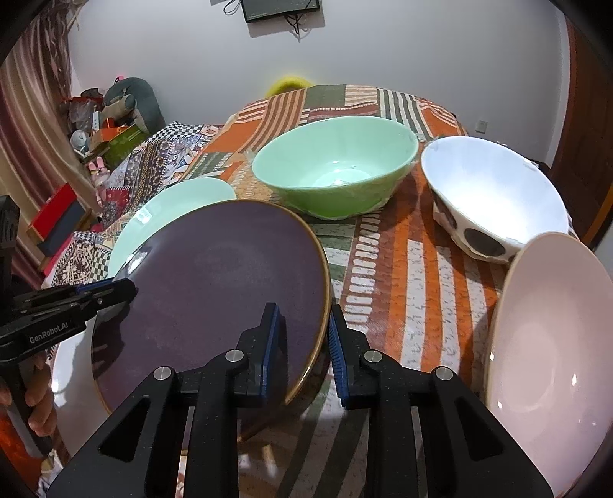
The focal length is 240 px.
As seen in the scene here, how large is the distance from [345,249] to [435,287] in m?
0.079

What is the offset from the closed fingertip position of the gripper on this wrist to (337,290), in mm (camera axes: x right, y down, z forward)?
(26, -11, 39)

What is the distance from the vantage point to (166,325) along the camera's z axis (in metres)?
0.155

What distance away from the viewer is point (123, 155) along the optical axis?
1.072 m

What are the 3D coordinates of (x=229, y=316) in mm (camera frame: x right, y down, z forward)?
(-46, 41, 149)

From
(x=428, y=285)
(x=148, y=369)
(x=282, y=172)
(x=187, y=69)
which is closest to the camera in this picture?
(x=148, y=369)

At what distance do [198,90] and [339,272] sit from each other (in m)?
1.604

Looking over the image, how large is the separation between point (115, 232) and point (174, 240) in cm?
55.0

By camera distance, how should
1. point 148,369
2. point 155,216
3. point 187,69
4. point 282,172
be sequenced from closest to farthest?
point 148,369 → point 282,172 → point 155,216 → point 187,69

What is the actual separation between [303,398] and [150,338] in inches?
4.74

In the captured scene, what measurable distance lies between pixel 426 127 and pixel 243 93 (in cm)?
122.6

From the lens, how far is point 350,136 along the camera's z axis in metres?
0.243

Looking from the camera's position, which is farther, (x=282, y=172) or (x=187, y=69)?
(x=187, y=69)

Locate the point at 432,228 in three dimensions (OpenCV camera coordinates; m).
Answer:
(0.121, -0.023, 0.190)

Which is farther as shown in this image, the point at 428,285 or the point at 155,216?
the point at 155,216

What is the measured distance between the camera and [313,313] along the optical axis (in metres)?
0.121

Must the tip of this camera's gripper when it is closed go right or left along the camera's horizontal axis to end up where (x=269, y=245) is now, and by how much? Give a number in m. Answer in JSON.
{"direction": "left", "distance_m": 0.022}

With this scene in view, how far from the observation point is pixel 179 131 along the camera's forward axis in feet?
2.474

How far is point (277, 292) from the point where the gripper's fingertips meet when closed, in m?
0.024

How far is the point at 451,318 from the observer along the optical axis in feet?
0.450

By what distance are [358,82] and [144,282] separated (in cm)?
145.6

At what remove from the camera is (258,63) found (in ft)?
3.391

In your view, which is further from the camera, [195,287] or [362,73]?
[362,73]

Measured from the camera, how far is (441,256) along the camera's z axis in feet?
0.564

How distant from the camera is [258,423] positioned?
0.288 feet

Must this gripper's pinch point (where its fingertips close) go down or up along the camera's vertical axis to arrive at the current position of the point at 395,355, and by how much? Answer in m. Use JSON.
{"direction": "down", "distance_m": 0.027}

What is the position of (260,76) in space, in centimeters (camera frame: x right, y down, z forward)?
(-23.2, -105.7, 110.1)
